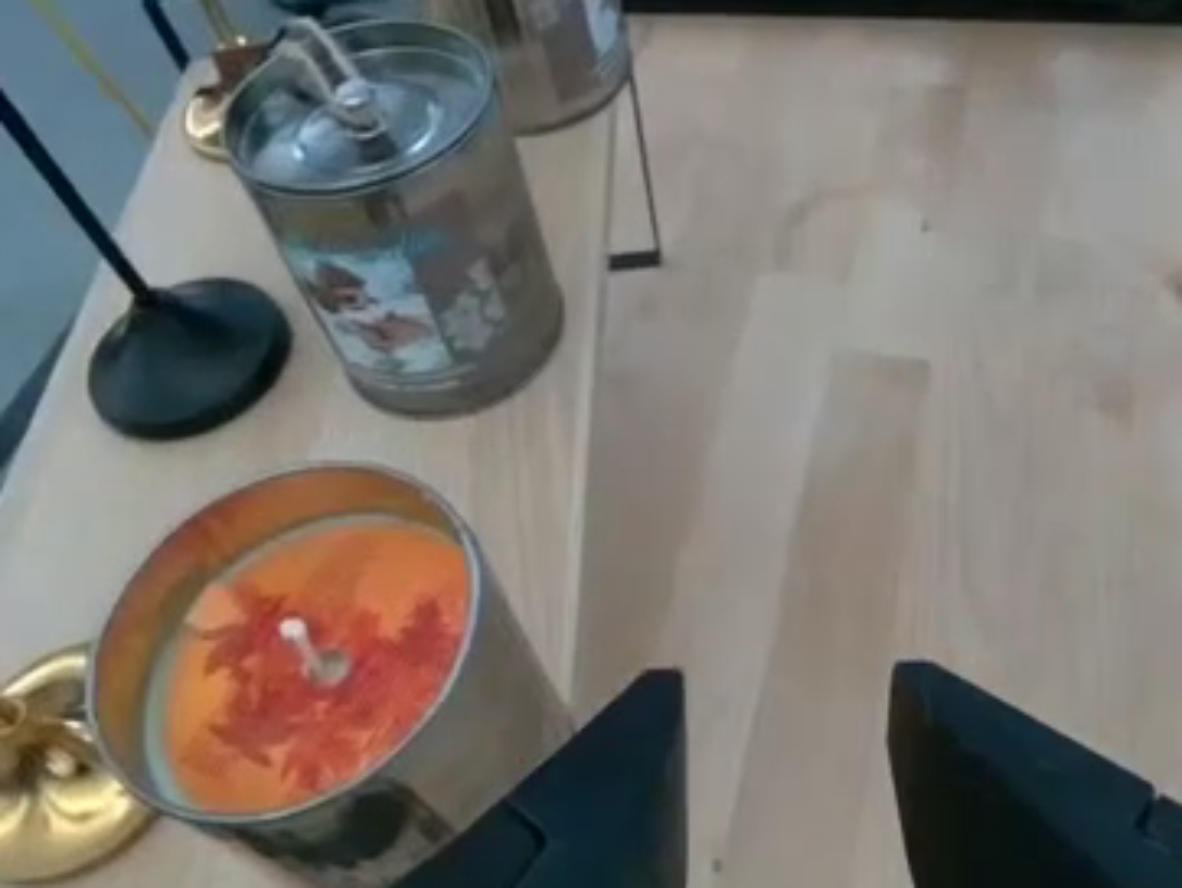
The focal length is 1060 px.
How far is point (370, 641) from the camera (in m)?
0.199
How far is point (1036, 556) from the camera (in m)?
0.455
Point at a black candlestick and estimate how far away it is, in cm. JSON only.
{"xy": [191, 357], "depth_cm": 34.8}
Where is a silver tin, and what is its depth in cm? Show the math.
Location: (357, 834)
Endpoints: (161, 808), (478, 551)
Span in pixels = √((478 - 161)² + (808 - 551)²) = 408 px
True span ≈ 6.9 cm
Distance = focal length × true span / span in pixels = 1060 × 6.9 / 408 = 17.9 cm
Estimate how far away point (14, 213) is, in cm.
211.3
